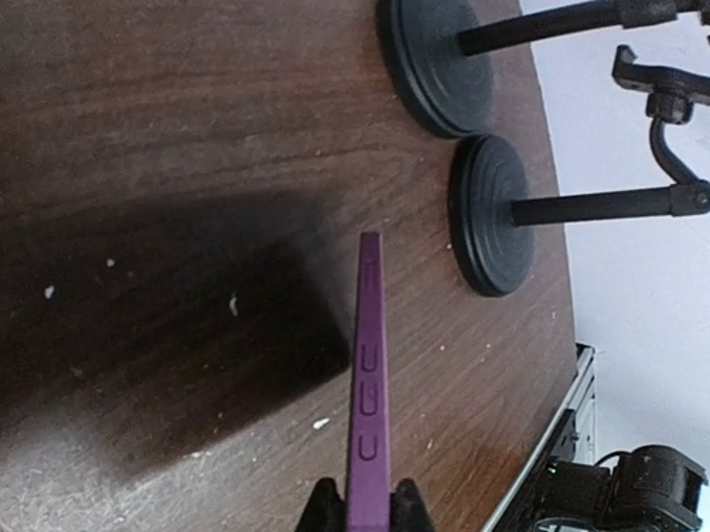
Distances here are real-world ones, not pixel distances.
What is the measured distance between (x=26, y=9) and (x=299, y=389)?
172mm

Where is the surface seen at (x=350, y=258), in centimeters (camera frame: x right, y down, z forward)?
(-0.2, -0.4, 21.5)

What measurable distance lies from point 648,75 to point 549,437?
0.352 meters

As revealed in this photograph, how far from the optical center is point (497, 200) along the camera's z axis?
29.2cm

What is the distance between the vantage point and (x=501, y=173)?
0.300 m

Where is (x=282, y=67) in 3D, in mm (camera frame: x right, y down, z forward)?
(-31, -83, 185)

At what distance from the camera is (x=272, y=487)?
0.178m

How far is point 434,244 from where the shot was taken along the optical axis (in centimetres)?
26.9

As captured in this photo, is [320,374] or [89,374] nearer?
[89,374]

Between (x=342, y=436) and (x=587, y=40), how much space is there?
0.473 m

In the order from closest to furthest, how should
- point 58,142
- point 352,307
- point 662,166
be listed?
point 58,142 < point 352,307 < point 662,166

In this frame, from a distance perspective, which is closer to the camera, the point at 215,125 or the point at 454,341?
the point at 215,125

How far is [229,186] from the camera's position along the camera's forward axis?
167 mm

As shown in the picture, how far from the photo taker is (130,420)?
0.136 meters

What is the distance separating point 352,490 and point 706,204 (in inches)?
10.09

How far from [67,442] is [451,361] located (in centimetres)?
21.8

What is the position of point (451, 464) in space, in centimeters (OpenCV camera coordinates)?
(6.2, 12.8, 28.5)

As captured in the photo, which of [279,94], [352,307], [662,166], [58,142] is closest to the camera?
[58,142]

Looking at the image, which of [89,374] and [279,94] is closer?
[89,374]

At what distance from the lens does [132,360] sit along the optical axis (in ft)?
0.451

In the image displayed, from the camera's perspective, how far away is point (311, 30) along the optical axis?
19.8 centimetres

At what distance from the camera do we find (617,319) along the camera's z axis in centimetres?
52.5

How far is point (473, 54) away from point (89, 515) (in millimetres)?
294
